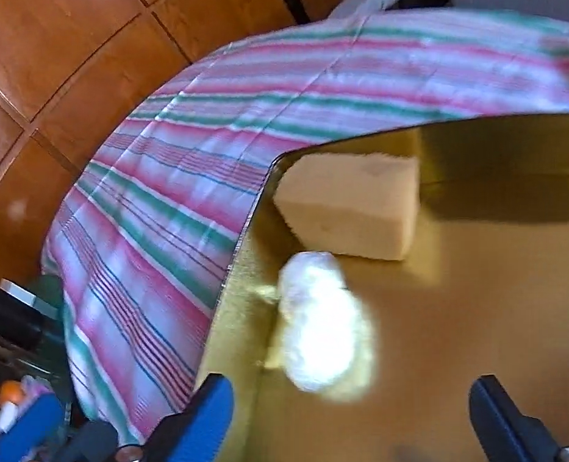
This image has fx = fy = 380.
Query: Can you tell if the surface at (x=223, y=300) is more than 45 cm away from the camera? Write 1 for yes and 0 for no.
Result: 0
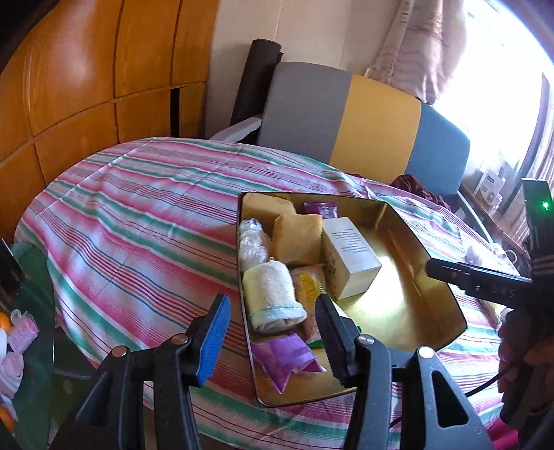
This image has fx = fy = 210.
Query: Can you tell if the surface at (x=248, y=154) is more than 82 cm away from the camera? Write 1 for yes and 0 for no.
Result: 0
